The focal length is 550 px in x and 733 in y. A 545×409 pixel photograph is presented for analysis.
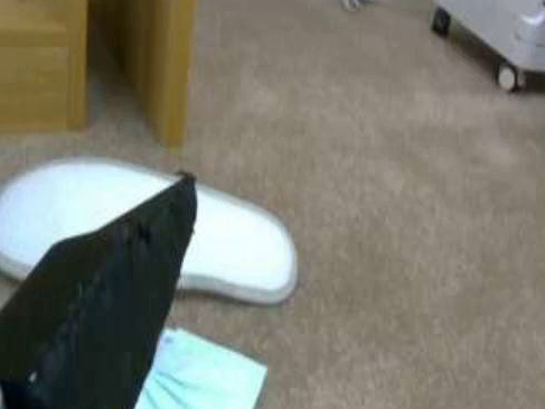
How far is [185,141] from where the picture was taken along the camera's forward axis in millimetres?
720

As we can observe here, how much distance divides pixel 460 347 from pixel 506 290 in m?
0.130

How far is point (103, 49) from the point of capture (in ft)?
2.800

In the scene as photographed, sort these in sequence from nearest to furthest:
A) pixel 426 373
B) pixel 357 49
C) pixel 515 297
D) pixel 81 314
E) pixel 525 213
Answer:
pixel 81 314 → pixel 426 373 → pixel 515 297 → pixel 525 213 → pixel 357 49

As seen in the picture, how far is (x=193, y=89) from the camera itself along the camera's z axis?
82.8cm

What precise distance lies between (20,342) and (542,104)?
1268 millimetres

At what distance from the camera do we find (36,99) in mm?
648

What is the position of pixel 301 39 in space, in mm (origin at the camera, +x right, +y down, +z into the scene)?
(60, -244, 1086)

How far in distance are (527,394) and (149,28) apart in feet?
1.764

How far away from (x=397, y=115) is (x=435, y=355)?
471mm

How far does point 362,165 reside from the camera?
0.777 m

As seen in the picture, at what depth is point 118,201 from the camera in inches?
21.25

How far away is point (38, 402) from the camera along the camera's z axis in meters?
0.074

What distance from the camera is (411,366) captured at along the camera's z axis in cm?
51.1

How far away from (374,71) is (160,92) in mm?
513

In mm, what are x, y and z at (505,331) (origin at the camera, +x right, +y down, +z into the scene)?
(259, 107, 574)

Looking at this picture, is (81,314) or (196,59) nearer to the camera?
(81,314)

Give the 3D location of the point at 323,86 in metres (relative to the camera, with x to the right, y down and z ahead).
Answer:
(0.091, -0.153, 0.948)

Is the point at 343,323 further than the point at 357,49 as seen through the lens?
No

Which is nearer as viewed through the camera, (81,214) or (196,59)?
(81,214)

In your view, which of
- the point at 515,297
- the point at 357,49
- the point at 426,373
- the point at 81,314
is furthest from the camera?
the point at 357,49

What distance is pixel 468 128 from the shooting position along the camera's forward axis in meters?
0.967

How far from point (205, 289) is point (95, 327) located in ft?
1.480
